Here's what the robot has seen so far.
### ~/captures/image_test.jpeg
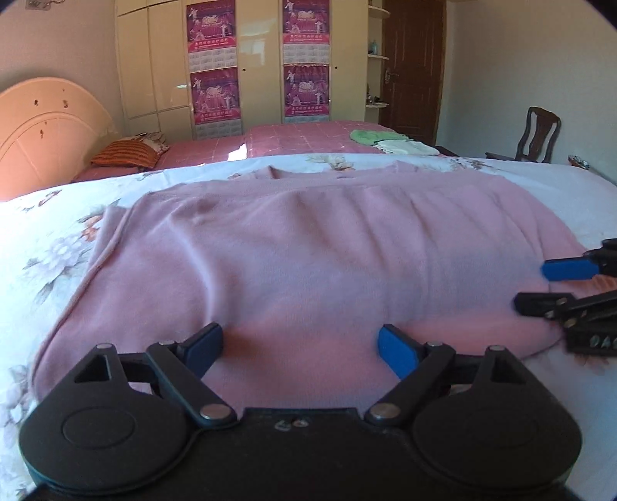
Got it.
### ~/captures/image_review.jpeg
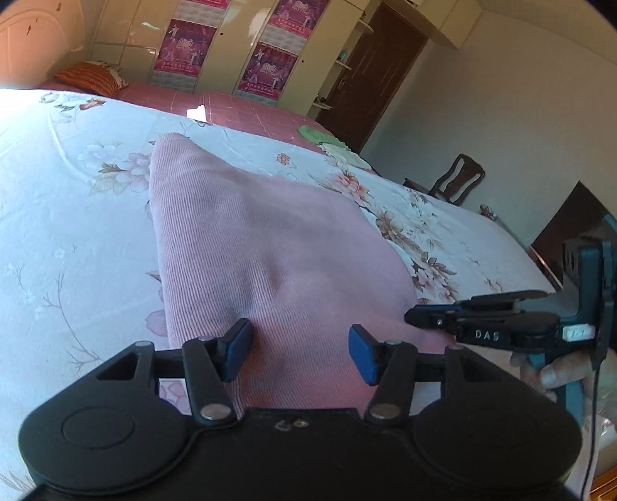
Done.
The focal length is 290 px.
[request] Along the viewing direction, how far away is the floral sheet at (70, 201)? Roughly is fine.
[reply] 0.18 m
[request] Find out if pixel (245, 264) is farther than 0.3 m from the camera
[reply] no
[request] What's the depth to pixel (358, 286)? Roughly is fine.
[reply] 0.22 m
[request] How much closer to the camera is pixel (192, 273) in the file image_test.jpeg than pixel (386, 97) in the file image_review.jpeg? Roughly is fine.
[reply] 2.80 m
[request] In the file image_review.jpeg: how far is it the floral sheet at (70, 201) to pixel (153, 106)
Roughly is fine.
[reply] 1.34 m
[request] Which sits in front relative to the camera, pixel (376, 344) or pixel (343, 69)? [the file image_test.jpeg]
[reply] pixel (376, 344)
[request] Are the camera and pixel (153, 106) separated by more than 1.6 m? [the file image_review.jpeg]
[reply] no
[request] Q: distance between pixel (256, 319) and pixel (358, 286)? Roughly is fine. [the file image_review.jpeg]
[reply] 0.10 m
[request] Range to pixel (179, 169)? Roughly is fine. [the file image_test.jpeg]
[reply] 0.36 m
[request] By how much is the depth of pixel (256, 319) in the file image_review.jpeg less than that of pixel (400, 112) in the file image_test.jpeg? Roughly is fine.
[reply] 2.53 m
